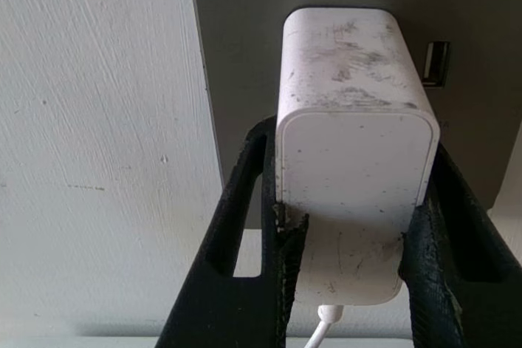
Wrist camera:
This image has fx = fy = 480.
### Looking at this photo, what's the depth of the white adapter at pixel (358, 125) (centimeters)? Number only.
8.8

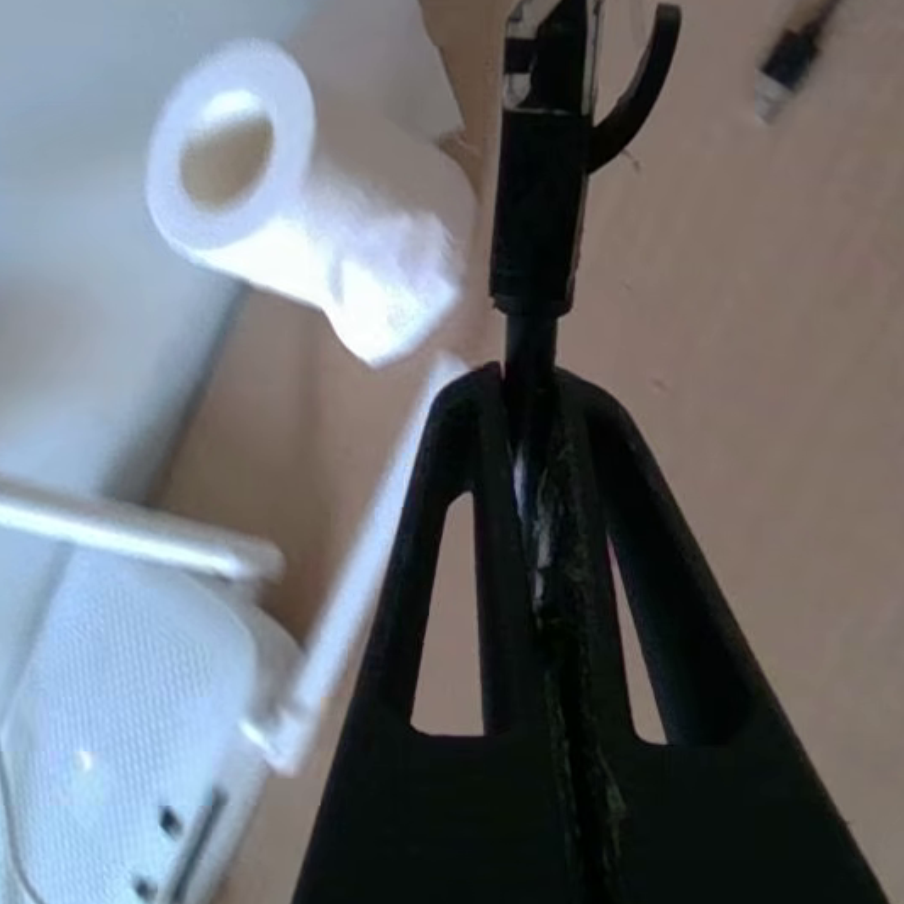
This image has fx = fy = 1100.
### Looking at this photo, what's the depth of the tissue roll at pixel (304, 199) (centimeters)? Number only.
34.8

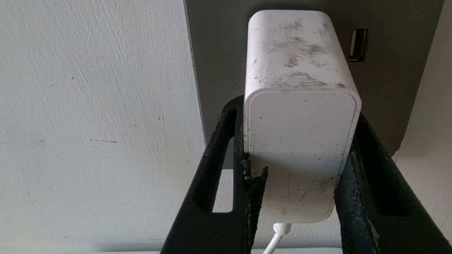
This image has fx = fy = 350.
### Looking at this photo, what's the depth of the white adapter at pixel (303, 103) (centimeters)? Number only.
9.0

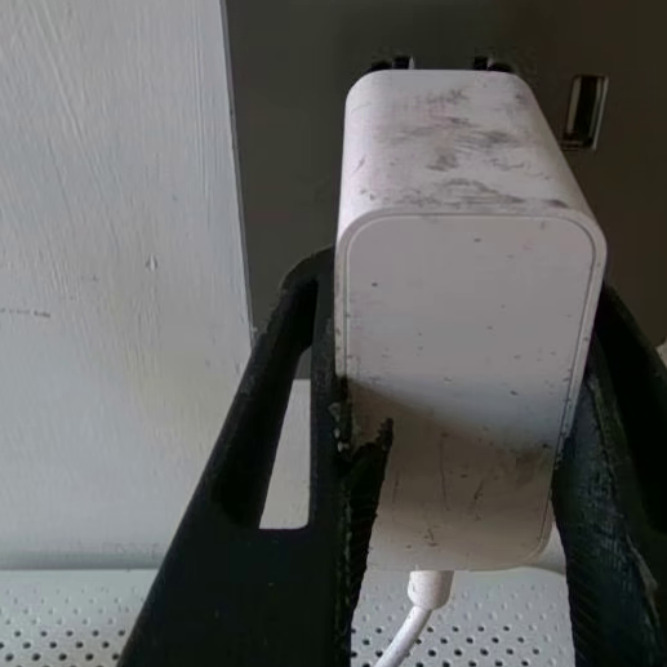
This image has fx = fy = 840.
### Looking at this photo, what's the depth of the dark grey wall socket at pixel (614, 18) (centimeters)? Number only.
13.3

